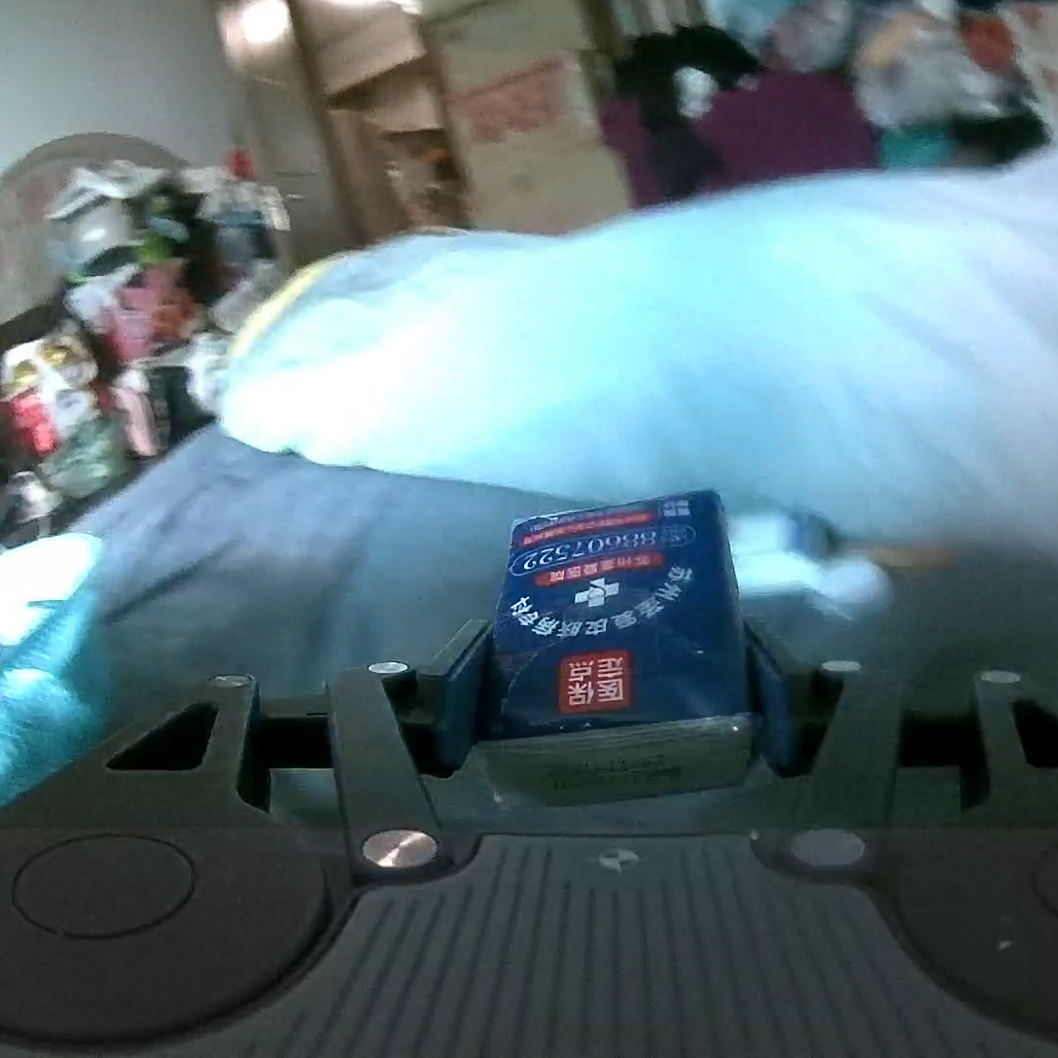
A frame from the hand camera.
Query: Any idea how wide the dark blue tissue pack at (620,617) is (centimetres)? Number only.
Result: 4.5
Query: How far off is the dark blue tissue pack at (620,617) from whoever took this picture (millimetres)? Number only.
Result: 128
